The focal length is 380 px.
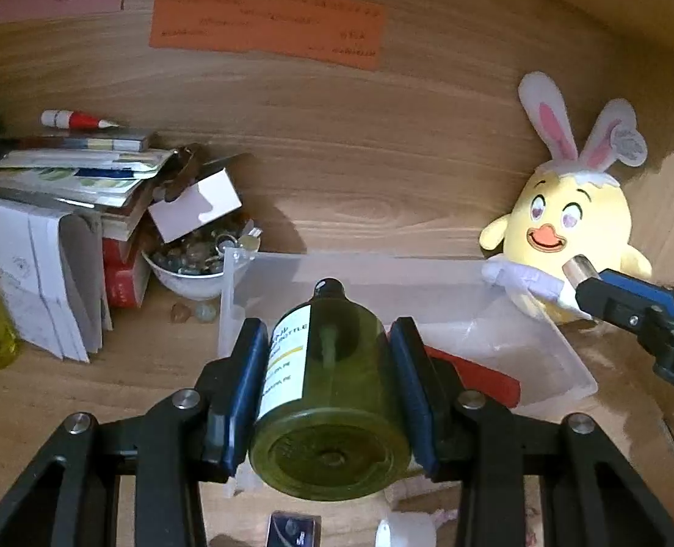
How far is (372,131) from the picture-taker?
350 mm

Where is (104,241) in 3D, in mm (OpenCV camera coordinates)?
(-176, -21, 245)

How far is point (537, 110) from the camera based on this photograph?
1.126 ft

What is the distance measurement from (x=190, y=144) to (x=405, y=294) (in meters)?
0.230

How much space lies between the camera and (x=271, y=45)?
27.9cm

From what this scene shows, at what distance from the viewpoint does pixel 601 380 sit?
32.7 cm

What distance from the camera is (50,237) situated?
175mm

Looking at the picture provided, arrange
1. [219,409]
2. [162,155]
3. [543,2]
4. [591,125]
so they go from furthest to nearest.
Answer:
[591,125]
[543,2]
[162,155]
[219,409]

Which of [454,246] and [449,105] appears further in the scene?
[454,246]

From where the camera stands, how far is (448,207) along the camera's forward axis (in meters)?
0.424

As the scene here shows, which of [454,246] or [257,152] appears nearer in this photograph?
[257,152]

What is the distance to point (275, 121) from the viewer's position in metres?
0.324

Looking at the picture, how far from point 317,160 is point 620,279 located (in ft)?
0.941

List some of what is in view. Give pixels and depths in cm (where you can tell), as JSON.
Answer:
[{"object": "tape roll", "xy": [407, 541], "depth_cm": 16.4}, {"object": "tabletop", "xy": [25, 419]}, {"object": "bin", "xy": [532, 328], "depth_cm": 29.6}, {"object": "green bottle", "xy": [331, 389], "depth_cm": 7.9}]

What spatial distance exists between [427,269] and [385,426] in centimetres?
25.7

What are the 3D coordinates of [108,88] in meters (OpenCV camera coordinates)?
(-0.209, -0.163, 0.264)

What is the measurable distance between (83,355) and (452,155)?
40.3cm

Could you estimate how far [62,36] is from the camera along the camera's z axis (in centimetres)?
21.9
